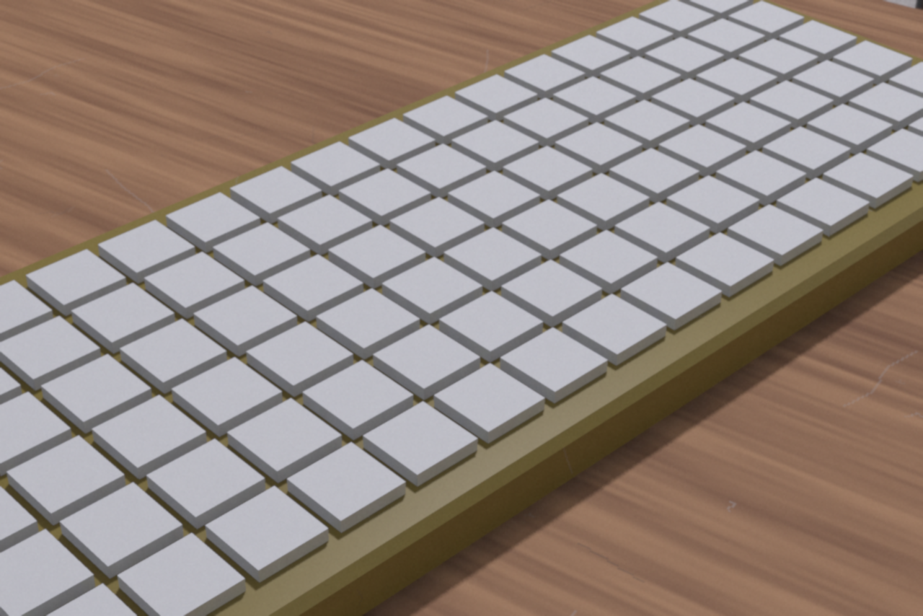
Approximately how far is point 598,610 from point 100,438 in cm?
10.3

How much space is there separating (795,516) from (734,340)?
0.152ft

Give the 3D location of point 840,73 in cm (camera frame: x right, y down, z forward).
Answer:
(10.6, -6.6, 44.5)

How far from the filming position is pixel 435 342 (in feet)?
1.110

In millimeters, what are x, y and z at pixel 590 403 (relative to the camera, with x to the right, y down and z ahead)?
(27, 20, 326)

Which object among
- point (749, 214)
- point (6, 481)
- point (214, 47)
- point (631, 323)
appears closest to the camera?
point (6, 481)

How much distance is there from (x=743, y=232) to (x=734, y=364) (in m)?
0.038

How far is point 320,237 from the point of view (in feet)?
1.221

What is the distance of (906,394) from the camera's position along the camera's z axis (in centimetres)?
35.2

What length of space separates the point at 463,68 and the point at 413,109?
2.25 inches

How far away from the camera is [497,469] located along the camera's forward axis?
1.014ft

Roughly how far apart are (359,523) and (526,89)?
0.576 ft

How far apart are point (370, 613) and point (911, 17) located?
0.314 metres

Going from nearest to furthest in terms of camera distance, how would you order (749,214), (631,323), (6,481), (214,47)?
1. (6,481)
2. (631,323)
3. (749,214)
4. (214,47)

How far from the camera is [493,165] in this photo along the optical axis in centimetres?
40.3

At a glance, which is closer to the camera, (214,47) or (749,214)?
(749,214)

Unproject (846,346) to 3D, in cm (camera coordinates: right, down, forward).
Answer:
(8.9, 0.9, 36.7)

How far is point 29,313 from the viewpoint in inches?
13.61

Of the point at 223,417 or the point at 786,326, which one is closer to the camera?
the point at 223,417

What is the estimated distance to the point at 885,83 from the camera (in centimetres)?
44.7

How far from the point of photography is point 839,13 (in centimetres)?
51.9

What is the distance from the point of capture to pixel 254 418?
0.316 meters

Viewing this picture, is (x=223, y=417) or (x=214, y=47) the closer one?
(x=223, y=417)
